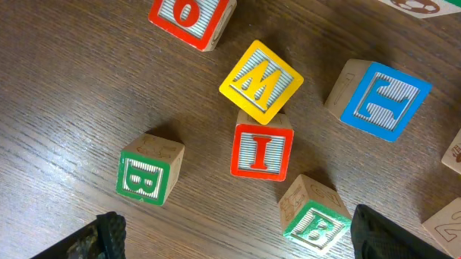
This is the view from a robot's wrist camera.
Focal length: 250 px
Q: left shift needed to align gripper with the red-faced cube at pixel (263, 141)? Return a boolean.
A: False
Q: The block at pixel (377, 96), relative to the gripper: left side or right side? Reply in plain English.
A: Relative to the gripper, the block at pixel (377, 96) is on the right.
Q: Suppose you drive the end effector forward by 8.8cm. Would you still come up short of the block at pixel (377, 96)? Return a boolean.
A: False
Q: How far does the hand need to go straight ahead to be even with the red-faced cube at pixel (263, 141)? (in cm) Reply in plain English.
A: The axial distance from the jaws to the red-faced cube at pixel (263, 141) is 4.3cm.
